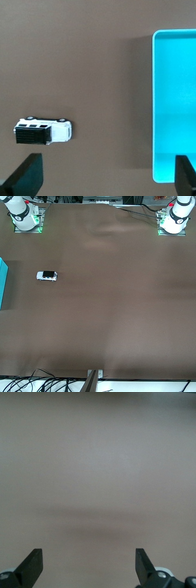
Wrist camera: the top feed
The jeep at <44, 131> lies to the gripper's left.
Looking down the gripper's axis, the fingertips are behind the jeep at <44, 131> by 34.0 centimeters.
